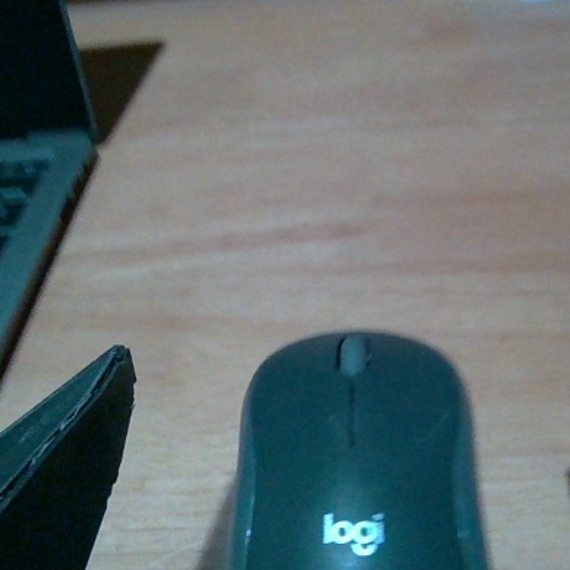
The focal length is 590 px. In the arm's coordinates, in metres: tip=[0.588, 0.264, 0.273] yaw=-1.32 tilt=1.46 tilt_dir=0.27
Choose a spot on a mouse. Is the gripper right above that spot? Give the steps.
Mouse: pixel (352, 468)
Where the gripper would land: (372, 437)
Error right in the picture ≈ -0.004 m
Error up in the picture ≈ -0.005 m
Picture right, in the arm's axes = (cos(yaw), sin(yaw)) = (cos(-1.32), sin(-1.32)) = (0.248, -0.969)
Picture up, in the arm's axes = (-sin(yaw), cos(yaw)) = (0.969, 0.248)
Move = error right * picture right + error up * picture up = -0.004 * (0.248, -0.969) + (-0.005) * (0.969, 0.248) = (-0.006, 0.003) m
New position = tip + move = (0.588, 0.264) + (-0.006, 0.003) = (0.582, 0.267) m
Length of the move = sqrt((-0.006)^2 + 0.003^2) = 0.007 m
Lined up (within 0.02 m)? 0.007 < 0.02, so yes
